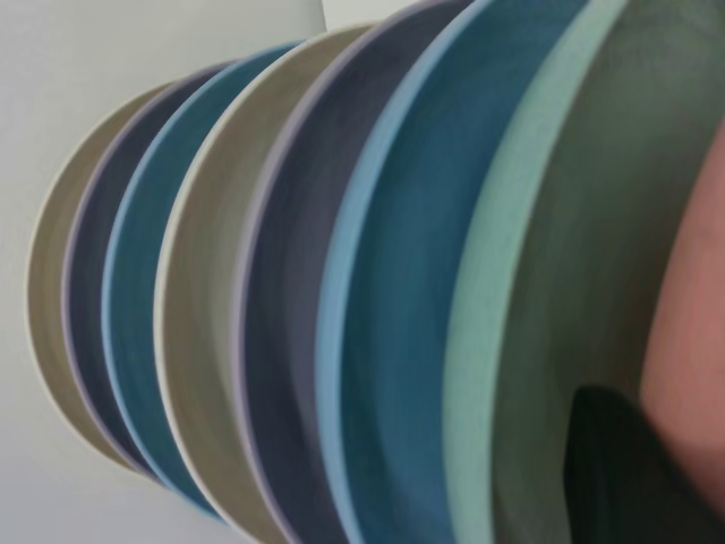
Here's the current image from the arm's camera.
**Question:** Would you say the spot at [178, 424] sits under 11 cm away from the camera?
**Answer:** No

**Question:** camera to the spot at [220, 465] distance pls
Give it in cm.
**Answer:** 21.5 cm

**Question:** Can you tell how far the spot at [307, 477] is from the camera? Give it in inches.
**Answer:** 7.3 in

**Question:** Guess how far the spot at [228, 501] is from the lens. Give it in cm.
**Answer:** 21.8 cm

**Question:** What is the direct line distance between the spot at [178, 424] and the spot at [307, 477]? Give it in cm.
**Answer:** 4.7 cm

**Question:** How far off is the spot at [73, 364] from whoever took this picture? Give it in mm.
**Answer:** 256 mm

